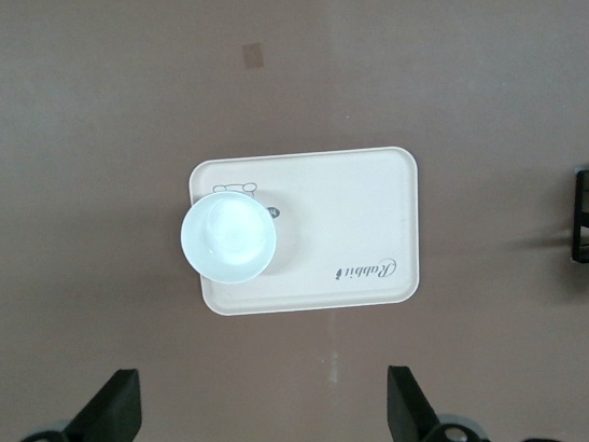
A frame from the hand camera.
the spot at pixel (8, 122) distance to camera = 547 mm
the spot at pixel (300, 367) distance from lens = 623 mm
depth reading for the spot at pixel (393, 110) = 551 mm
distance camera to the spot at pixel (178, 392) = 629 mm
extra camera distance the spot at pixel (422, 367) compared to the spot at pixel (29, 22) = 102 mm
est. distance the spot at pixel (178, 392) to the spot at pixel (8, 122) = 449 mm
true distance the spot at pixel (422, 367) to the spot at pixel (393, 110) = 377 mm
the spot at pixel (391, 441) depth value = 649 mm
